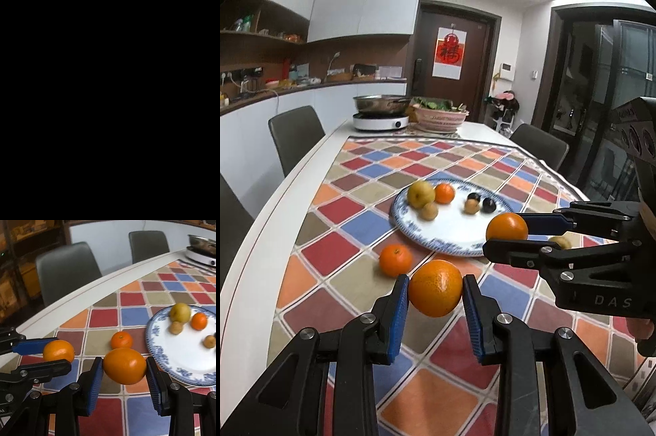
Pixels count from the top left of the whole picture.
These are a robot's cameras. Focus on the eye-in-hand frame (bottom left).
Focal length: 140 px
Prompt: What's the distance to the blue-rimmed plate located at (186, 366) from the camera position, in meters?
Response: 0.205 meters

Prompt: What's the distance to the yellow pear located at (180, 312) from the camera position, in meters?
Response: 0.255 meters

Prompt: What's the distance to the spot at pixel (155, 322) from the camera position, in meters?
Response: 0.282 meters

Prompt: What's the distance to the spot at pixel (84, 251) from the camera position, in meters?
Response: 0.754 meters

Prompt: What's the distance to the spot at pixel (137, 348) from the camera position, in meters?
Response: 0.256 meters

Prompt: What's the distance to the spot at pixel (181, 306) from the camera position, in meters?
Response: 0.258 meters

